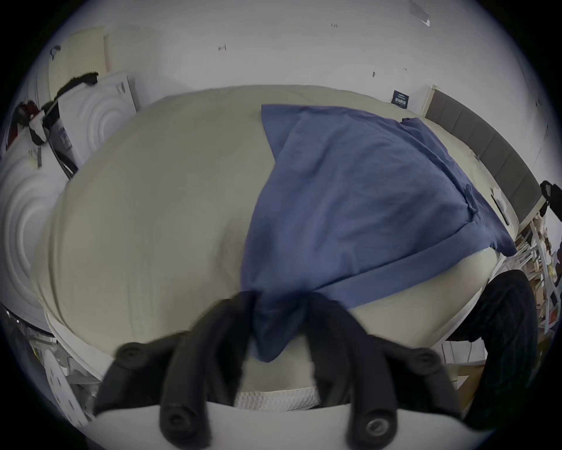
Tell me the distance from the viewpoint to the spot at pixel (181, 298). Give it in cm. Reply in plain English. Measured from the camera, the spot at pixel (181, 298) is 11.3 centimetres away.
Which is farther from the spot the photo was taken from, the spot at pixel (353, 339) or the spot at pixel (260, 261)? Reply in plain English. Between the spot at pixel (260, 261) and the spot at pixel (353, 339), the one that lies farther from the camera is the spot at pixel (260, 261).
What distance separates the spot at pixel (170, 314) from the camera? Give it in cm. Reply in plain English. The distance between the lens and the spot at pixel (170, 314) is 10.4 centimetres.
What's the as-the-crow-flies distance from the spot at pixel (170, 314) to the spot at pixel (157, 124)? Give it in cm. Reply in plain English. The segment joining the spot at pixel (170, 314) and the spot at pixel (157, 124) has a length of 51.0 centimetres.
